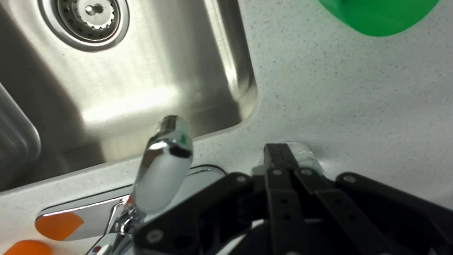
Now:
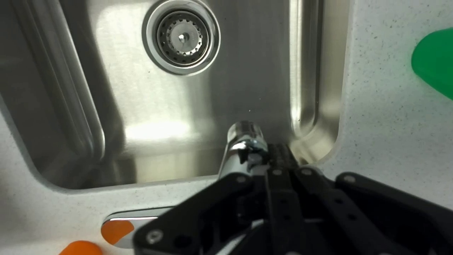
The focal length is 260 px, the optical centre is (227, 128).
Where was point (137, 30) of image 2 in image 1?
[34, 10]
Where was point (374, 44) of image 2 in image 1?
out of view
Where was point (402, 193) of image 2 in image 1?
on the gripper
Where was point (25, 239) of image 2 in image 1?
out of view
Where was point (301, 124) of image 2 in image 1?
[238, 83]
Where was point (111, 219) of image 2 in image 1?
[41, 215]
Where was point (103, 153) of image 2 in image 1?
[40, 149]
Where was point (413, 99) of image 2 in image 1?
[328, 32]
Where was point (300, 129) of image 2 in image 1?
[238, 89]
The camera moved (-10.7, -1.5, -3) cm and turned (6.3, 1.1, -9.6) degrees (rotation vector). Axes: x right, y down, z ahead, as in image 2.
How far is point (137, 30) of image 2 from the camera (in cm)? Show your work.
In image 1: (34, 10)
Lens distortion: small
With the camera's turn undone = (34, 10) rotated by (-6.3, -1.1, 9.6) degrees = (55, 12)
Parallax in x = 55 - 137 = -82 px
Pixels from centre = 55 - 227 = -172 px
Depth = (focal length · move right - pixels from centre · move ahead) / parallax = (260 · (-10.7) - (-172) · (-3)) / (-82) = (-2782 - 516) / (-82) = -3298 / (-82) = 40.2 cm
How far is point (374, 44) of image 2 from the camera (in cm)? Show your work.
In image 1: out of view, so can't triangulate
Depth ≈ 27.2 cm
